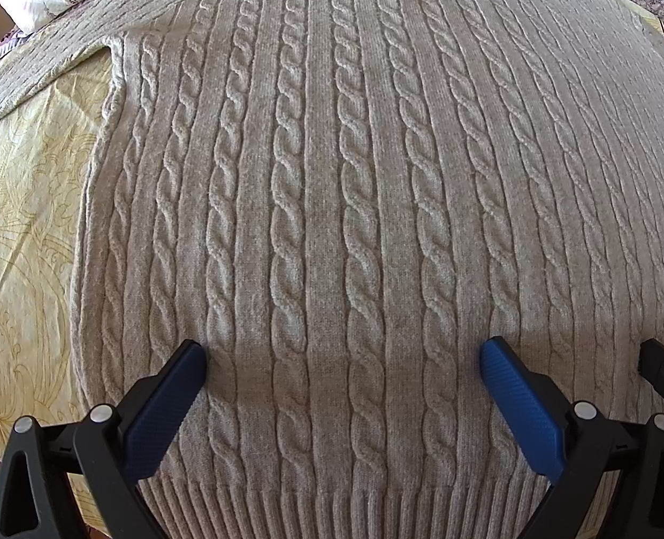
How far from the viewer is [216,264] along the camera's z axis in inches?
4.52

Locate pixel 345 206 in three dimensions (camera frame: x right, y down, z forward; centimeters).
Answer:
(0.5, -2.3, 11.7)

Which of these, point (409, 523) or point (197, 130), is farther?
point (197, 130)

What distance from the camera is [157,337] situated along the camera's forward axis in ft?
0.364

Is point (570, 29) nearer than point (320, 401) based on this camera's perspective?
No

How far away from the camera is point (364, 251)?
0.374 feet

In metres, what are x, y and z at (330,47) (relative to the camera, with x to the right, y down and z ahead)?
(-0.001, -0.103, 0.128)

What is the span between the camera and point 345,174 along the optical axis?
118 mm

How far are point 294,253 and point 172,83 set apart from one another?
0.108m

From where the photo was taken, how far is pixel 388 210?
4.56 inches

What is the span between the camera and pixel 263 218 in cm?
11.6

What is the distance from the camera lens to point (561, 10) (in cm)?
13.3

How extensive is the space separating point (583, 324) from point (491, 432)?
0.059 metres

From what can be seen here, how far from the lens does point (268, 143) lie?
12.1 cm

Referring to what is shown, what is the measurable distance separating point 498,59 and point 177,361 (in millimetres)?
192

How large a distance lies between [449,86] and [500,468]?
16.3 cm
